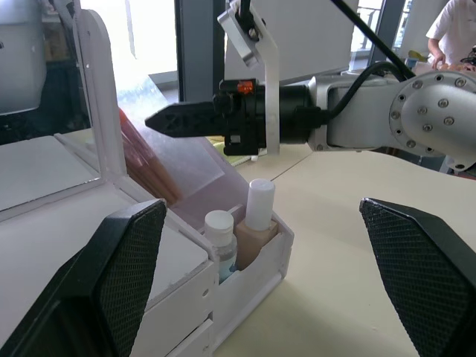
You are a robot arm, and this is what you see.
Give your best guess for how wide the white cap @ <260, 193> is.
Answer:
About 0.9 in.
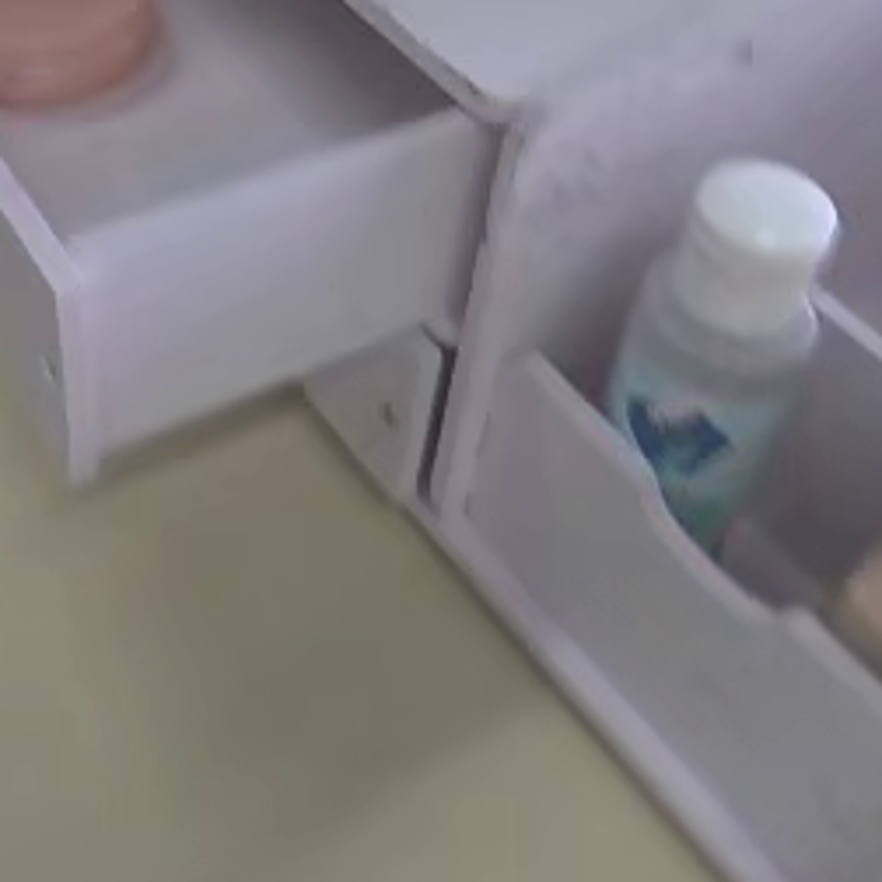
Give your best guess for how wide the bottle @ <719, 341> is.
Answer:
About 1.2 in.
